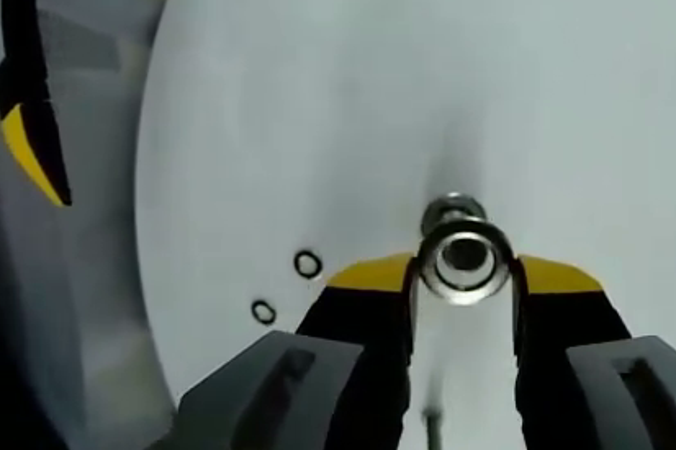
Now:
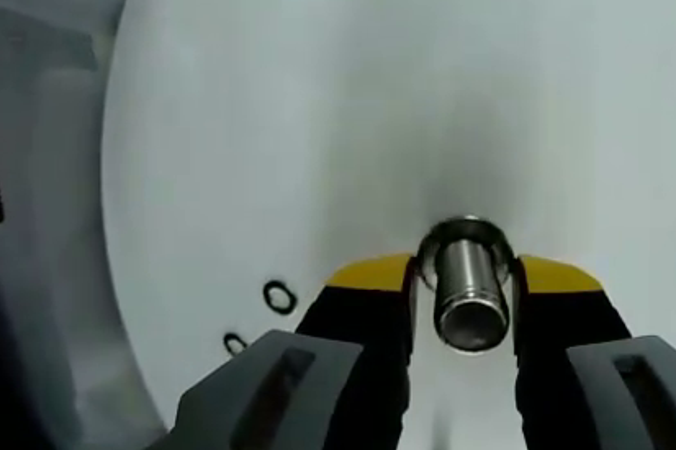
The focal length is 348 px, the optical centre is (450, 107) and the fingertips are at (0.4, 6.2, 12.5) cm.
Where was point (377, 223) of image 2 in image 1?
[379, 217]
